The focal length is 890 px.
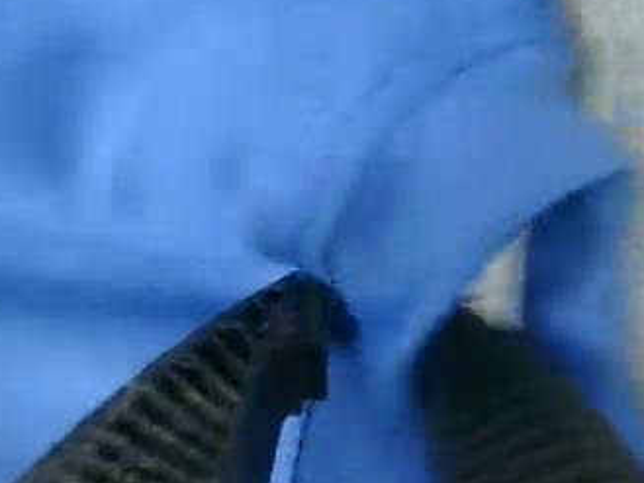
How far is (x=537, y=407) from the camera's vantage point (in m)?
0.11

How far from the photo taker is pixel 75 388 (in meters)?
0.14

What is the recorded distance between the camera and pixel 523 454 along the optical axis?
10.0 centimetres

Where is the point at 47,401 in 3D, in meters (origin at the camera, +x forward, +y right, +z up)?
(0.141, -0.041, -0.024)

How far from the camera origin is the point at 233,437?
0.10 meters

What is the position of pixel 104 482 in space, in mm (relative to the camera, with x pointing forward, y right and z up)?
(100, -23, -26)

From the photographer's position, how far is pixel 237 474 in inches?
4.13

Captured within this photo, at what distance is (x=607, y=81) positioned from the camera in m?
0.11

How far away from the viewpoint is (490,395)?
0.11 metres

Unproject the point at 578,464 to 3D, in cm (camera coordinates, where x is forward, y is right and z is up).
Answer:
(9.7, 2.8, -2.4)

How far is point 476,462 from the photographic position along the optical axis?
0.10 metres

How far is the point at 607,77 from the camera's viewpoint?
11.1 centimetres
